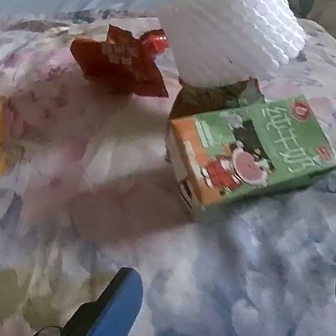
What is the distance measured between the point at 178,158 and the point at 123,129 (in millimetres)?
74

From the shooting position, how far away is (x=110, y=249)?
158 millimetres

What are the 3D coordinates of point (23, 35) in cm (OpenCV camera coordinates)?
(-25.1, -21.9, 46.8)

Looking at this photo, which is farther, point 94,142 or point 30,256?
point 94,142

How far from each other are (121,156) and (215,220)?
0.073m

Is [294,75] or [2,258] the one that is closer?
[2,258]

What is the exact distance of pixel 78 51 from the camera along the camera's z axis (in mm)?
216

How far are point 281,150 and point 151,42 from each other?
0.398 ft

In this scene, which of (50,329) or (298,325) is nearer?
(50,329)

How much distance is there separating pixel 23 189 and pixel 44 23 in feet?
1.396

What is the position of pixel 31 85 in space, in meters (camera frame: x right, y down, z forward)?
(-0.124, -0.072, 0.262)

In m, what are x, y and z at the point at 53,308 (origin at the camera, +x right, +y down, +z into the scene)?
(-0.058, 0.064, 0.136)

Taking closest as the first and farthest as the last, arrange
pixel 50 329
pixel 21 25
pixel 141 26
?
pixel 50 329
pixel 141 26
pixel 21 25

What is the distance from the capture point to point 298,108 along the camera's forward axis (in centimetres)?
17.0

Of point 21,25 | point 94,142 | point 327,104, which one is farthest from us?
point 21,25

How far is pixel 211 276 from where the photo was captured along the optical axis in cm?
14.7

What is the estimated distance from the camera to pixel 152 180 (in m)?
0.187

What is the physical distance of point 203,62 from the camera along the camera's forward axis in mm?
177

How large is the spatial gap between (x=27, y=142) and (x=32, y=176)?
0.036m

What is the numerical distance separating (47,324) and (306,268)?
131mm

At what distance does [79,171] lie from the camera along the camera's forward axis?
0.194 meters

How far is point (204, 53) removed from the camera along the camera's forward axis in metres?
0.172

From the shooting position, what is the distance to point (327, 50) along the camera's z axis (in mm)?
313
